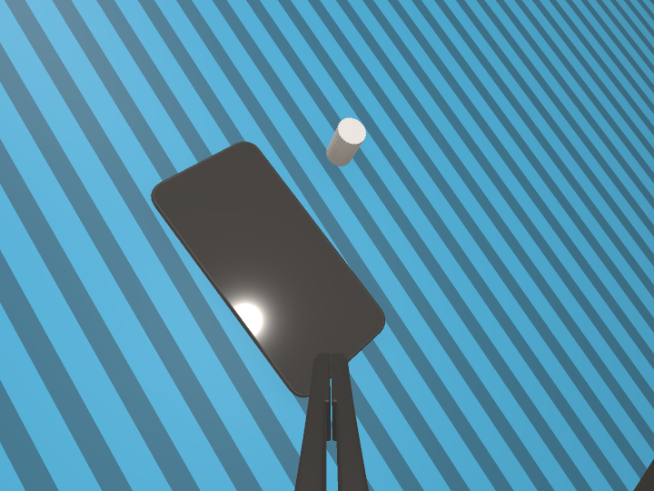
[request] Say whether the phone at (269, 262) is less than 2 inches from the pincer tips. True or false?
[reply] False.
[request] Given the gripper's current pointing direction, how far ahead of the fingertips is the cap at (345, 142)?
[reply] 3.1 inches.
[request] Along the tool's pointing axis, how far past the tip is point (454, 181)?
[reply] 5.0 inches.
[request] Moving forward 10 inches along where it's aimed, does the hand stay short of point (257, 26)? True or false?
[reply] False.
